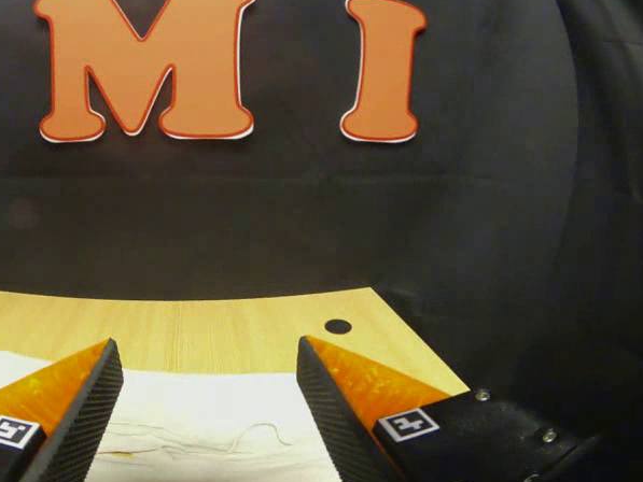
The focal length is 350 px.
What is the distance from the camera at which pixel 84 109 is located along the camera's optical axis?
1.353ft

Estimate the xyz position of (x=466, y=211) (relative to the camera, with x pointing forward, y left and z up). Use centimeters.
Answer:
(79.8, -36.5, 6.6)

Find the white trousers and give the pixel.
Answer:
[199,457]

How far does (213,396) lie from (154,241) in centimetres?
34.4

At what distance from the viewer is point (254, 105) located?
1.704 ft

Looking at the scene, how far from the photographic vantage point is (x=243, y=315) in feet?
2.264

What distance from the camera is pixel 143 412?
0.379m

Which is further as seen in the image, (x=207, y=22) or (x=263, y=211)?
(x=263, y=211)

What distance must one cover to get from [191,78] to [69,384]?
51.6 centimetres

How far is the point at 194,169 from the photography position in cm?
54.2

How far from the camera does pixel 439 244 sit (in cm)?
81.4

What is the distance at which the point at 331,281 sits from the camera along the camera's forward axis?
2.559 feet

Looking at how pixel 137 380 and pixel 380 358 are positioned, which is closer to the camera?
pixel 137 380

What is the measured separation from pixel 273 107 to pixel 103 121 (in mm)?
286

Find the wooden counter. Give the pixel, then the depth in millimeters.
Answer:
[156,322], 610 millimeters

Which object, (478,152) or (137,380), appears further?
(478,152)

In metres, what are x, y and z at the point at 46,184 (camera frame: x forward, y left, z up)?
(0.459, 0.480, 0.104)

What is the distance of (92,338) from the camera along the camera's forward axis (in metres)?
0.509

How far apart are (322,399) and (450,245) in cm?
77.7
